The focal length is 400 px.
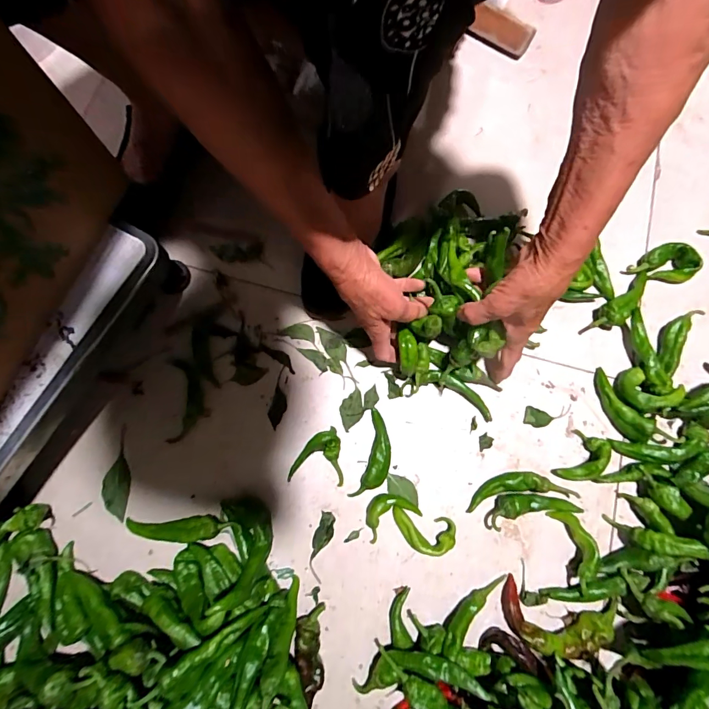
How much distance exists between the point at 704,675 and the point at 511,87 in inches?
28.15

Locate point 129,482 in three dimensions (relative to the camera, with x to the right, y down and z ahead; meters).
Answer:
(-0.254, 0.145, 0.457)

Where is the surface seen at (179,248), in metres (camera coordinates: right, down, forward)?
(-0.224, -0.135, 0.516)

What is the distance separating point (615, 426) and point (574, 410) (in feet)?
0.160

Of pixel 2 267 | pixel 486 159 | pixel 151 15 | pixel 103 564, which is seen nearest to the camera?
pixel 151 15

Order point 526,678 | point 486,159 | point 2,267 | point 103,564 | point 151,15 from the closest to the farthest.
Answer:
point 151,15 → point 2,267 → point 526,678 → point 103,564 → point 486,159

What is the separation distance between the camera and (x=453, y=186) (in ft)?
1.807

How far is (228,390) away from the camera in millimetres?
483

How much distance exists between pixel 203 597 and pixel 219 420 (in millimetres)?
179

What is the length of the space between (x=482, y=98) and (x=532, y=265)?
1.194 feet

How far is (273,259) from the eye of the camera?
1.702 ft

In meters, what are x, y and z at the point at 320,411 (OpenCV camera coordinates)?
(-0.040, 0.067, 0.477)

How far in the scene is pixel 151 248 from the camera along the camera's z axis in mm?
421

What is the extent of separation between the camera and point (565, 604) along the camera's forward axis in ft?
1.408

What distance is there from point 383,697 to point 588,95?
57.2cm

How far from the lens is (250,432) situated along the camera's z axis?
469 millimetres

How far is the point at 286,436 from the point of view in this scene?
469mm

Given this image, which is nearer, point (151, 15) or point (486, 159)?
point (151, 15)

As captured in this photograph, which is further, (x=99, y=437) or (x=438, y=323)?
(x=99, y=437)

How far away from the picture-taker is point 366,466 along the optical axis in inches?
18.23

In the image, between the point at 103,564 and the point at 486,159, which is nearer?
the point at 103,564

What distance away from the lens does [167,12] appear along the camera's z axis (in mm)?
235

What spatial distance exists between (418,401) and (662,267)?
366 mm
